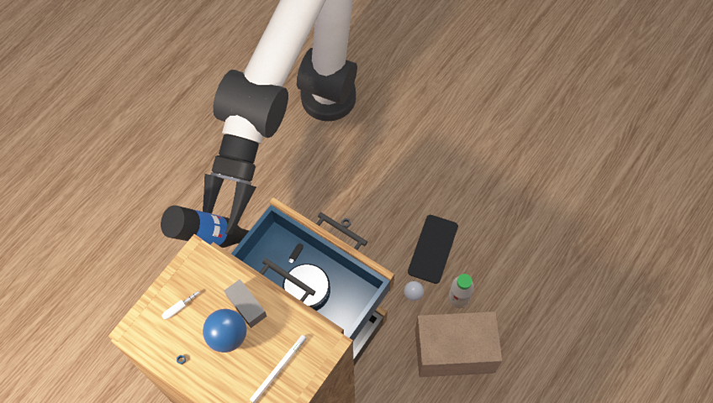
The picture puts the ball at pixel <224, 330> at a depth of 122 centimeters.
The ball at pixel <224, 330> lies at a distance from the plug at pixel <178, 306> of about 11 centimeters.
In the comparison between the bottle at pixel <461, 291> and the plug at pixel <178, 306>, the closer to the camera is the plug.
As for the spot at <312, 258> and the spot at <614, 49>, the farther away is the spot at <614, 49>.
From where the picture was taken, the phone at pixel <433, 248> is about 182 centimeters away.
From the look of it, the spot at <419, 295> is 174 centimeters from the camera.
